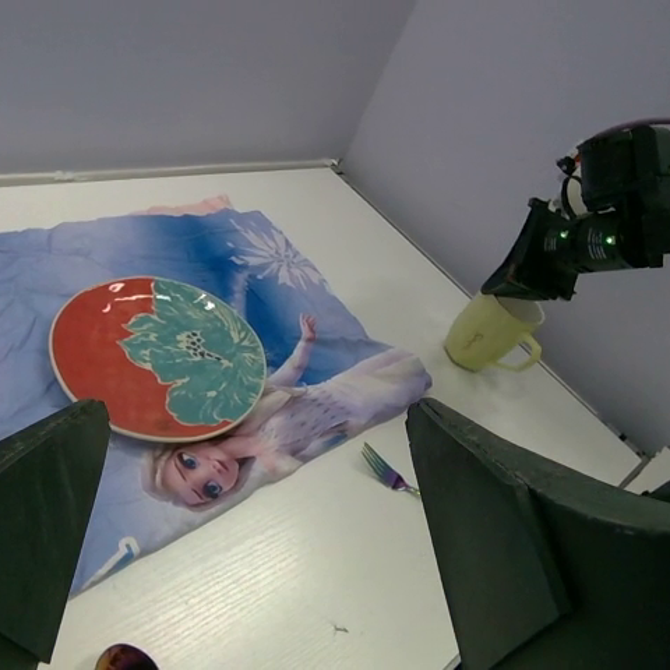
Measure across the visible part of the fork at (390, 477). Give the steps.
Physical span ≈ 6.1 cm
Opposite edges: (361, 450), (407, 492)
Apparent span = √((407 − 361)² + (492 − 450)²) = 62 px
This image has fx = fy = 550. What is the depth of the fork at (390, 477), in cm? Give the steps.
Distance from the camera = focal length × physical span ÷ apparent span = 550 × 6.1 ÷ 62 = 54.1 cm
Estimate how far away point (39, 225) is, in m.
0.640
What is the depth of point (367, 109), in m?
1.002
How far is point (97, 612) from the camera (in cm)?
38.4
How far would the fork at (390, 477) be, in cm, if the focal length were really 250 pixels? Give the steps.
Distance from the camera = focal length × physical span ÷ apparent span = 250 × 6.1 ÷ 62 = 24.6 cm
